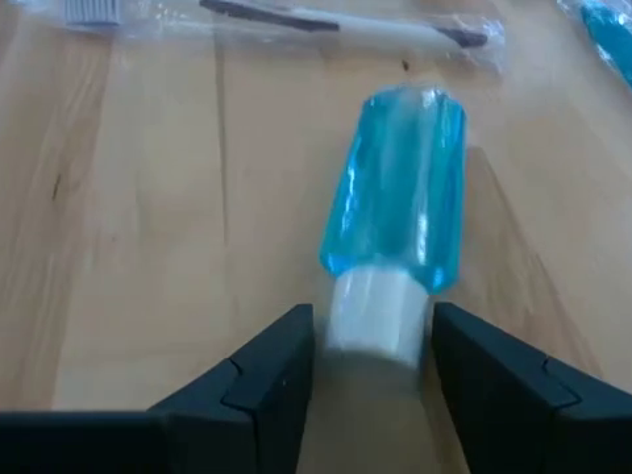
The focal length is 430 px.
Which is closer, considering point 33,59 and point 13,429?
point 13,429

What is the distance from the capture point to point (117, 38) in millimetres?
191

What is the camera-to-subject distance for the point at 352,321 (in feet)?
0.30

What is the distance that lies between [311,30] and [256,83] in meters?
0.04

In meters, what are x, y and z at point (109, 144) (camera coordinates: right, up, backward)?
(-0.072, 0.033, -0.154)

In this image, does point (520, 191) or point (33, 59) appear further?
point (33, 59)

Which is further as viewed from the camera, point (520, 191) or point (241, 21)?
point (241, 21)

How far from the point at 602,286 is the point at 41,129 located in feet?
0.63

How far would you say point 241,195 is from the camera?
0.455ft

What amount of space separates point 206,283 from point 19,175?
0.263 feet

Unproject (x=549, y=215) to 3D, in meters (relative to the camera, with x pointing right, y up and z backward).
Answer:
(0.074, 0.007, -0.130)

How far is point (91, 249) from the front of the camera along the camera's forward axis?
12.9cm

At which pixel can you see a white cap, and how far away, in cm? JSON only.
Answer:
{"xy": [374, 310], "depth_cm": 9.1}

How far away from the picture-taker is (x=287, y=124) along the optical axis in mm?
157

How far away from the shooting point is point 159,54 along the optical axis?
7.21 inches

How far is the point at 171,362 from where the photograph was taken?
0.11 meters

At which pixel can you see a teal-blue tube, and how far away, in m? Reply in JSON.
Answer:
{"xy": [395, 184], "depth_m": 0.110}

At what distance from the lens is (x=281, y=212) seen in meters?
0.13

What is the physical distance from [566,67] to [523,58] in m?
0.02
